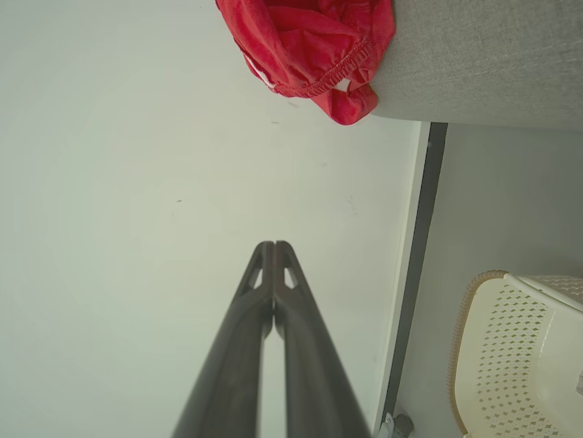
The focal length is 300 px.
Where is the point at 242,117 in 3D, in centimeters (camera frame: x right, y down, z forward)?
(-9.5, -19.5, 59.0)

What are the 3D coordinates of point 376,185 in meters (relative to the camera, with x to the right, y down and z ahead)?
(0.192, -0.075, 0.675)

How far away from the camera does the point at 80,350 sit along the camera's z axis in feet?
2.37

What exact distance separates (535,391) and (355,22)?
0.62 metres

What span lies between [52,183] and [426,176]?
0.78 m

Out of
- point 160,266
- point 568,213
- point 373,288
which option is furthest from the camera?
point 373,288

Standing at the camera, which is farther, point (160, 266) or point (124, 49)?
point (160, 266)

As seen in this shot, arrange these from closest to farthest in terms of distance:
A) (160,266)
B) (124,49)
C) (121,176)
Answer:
(124,49)
(121,176)
(160,266)

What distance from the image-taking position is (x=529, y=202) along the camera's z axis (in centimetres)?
48.3

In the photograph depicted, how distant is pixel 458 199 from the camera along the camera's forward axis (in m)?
0.65

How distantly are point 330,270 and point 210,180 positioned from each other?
35.9 cm

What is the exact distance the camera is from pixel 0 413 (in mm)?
753

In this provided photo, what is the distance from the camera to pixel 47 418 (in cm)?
79.2

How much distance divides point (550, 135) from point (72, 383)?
1.19 meters

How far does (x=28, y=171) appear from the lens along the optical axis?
1.836 ft

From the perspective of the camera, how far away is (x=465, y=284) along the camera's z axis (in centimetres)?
63.0

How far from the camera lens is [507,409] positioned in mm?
467

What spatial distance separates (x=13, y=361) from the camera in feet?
2.30

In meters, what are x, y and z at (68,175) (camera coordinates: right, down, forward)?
(-0.438, -0.086, 0.576)

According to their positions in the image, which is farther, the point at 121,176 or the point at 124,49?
the point at 121,176

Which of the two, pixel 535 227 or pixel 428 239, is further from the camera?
pixel 428 239

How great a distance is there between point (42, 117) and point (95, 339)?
1.724 feet

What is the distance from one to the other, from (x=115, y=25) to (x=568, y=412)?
3.166ft
